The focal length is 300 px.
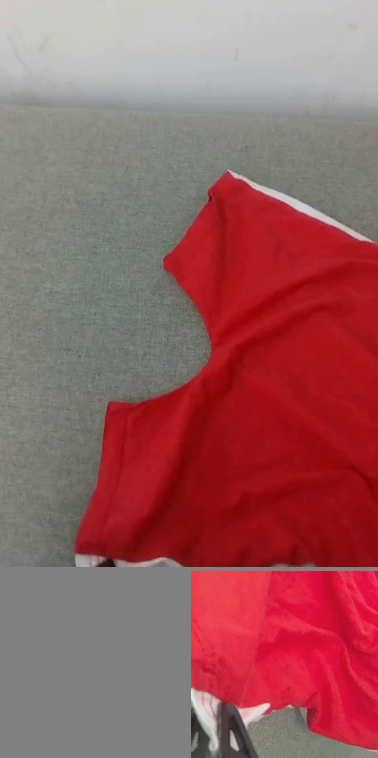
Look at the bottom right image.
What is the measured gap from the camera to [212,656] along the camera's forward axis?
12.4 cm

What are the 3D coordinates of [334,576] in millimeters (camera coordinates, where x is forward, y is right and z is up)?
(227, 35, 63)

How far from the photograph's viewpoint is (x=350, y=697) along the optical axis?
0.266m

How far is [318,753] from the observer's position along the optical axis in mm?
323

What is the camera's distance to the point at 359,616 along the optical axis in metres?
0.256

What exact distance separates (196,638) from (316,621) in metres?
0.127

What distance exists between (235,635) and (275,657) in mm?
71

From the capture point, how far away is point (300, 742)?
0.286 metres

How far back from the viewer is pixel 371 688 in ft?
0.882

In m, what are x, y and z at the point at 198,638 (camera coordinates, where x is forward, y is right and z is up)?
(0.124, -0.036, 0.011)

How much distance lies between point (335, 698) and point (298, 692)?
0.137 ft

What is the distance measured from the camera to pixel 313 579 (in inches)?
8.96

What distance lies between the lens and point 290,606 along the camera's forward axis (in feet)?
0.703

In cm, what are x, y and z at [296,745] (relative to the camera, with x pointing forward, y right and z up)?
(28.4, 1.1, -7.5)

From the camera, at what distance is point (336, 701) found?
0.828ft
